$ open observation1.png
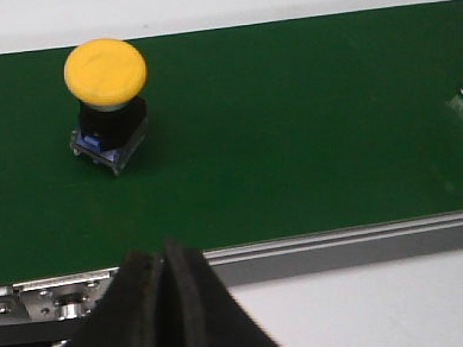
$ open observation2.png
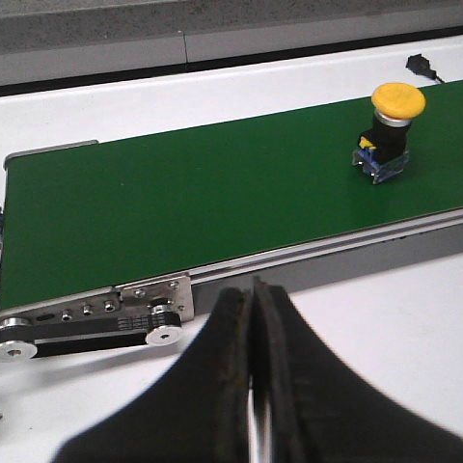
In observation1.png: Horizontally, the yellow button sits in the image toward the left.
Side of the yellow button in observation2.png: right.
